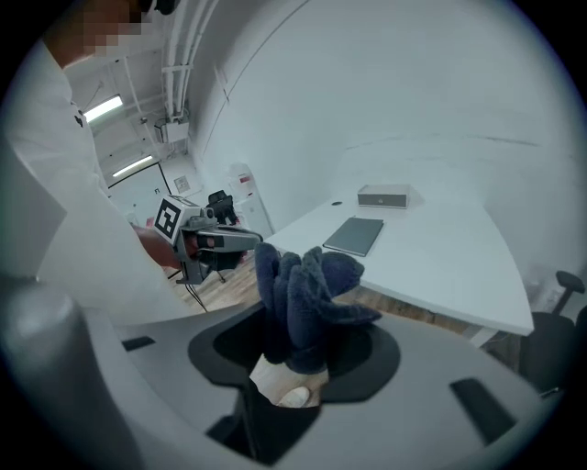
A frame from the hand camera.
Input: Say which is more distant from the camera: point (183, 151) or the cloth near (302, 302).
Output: point (183, 151)
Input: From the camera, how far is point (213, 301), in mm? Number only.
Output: 1340
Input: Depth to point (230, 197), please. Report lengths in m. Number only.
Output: 2.284
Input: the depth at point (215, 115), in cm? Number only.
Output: 154.3
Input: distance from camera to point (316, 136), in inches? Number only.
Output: 32.6
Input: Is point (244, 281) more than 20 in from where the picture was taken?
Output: Yes
